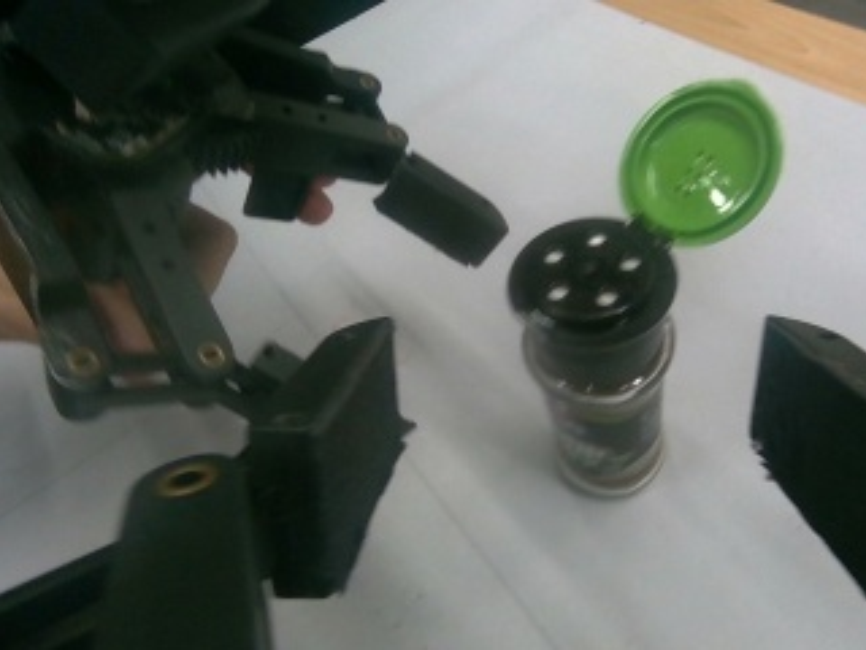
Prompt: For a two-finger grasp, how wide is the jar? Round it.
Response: approx. 4 cm

